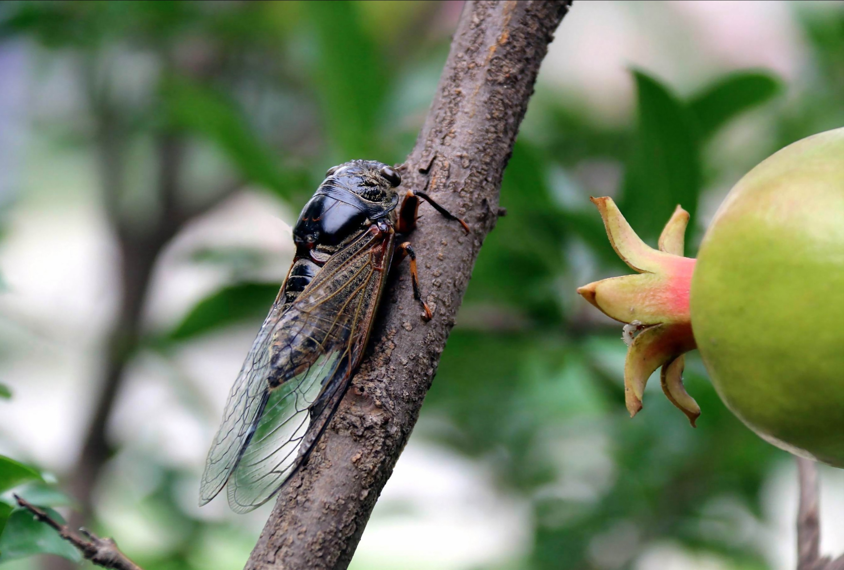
the green leaf seen at [661, 160]/the pomegranate calyx crown seen at [650, 305] farther from lens: green leaf
the spot at [575, 314] farther than the spot at [501, 79] by (millimeters): 70
the cicada seen at [313, 330] range from camera (millimeters): 176
the spot at [421, 85] minus the spot at [755, 360] depth (millimeters): 135
